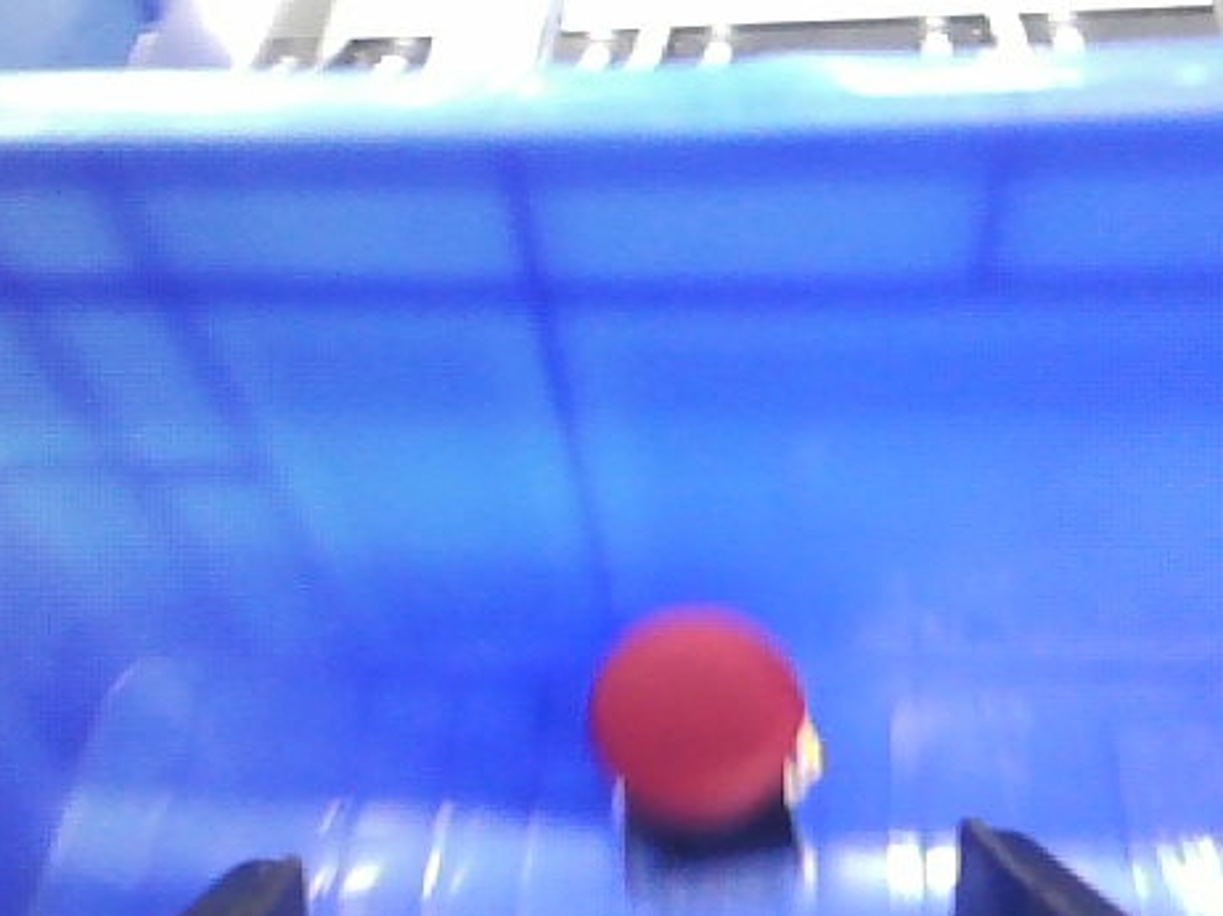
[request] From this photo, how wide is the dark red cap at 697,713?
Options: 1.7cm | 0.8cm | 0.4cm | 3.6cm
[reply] 3.6cm
